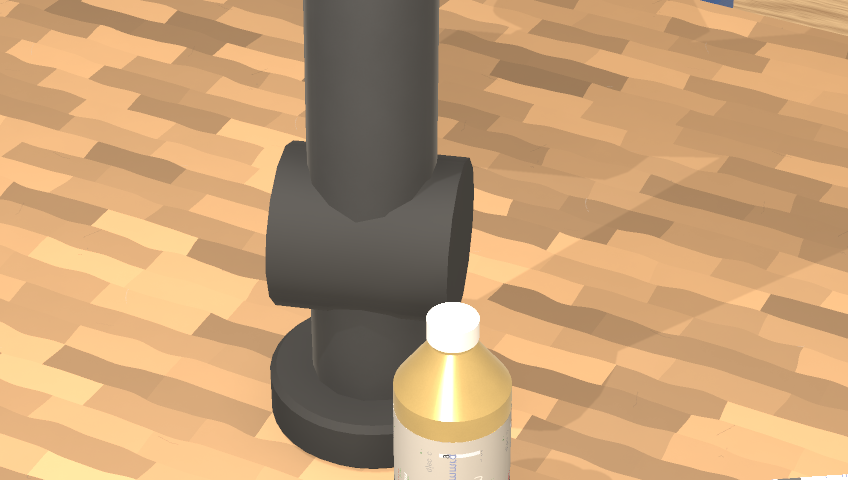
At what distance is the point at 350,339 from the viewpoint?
57.11 inches

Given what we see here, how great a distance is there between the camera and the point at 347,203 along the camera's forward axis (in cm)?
139.4

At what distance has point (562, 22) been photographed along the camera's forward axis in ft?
6.247

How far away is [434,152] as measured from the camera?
4.618 ft

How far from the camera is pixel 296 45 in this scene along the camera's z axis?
187.7 cm

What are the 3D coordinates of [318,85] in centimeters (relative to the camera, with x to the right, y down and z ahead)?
(-6.0, -8.8, 136.5)

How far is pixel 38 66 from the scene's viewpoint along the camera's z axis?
1853 millimetres

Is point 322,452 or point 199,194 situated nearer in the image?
point 322,452

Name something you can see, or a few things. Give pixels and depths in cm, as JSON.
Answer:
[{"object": "bottle", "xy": [452, 404], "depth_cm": 134.7}]

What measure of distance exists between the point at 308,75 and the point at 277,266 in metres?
0.118

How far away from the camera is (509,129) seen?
1781mm

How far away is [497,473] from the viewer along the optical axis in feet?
4.547

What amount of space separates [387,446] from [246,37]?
0.525m

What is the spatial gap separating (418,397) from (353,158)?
142 mm

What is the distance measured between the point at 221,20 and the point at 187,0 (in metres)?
0.043

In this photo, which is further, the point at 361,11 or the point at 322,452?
the point at 322,452

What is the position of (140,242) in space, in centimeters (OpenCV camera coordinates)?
(-19.7, 0.2, 166.8)

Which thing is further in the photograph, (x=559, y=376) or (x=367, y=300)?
(x=559, y=376)
